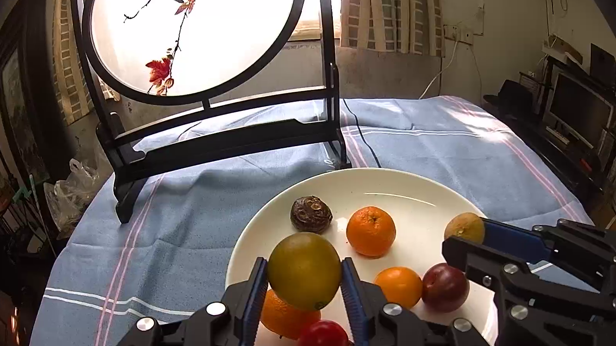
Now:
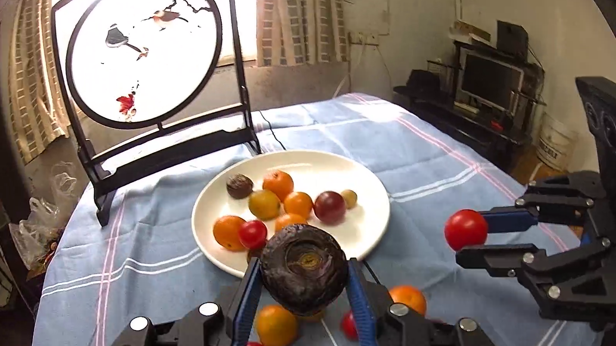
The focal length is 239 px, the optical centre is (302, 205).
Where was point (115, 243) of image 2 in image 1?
[128, 257]
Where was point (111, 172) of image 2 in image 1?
[142, 155]
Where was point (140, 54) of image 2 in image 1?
[181, 5]
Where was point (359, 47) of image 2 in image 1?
[452, 44]
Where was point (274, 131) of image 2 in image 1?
[361, 129]
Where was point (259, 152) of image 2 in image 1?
[342, 160]
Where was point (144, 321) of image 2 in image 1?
on the gripper
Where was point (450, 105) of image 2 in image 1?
[541, 129]
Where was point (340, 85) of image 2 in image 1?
[431, 83]
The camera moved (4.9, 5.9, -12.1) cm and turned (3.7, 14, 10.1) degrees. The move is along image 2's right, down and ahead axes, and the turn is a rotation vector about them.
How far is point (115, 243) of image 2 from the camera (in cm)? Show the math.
Match in image 1: (128, 257)
Lens distortion: too large to triangulate
Depth by eye ≈ 29.1 cm
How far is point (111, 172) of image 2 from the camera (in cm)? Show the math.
Match in image 1: (142, 155)
Lens distortion: too large to triangulate
Depth by eye ≈ 37.5 cm
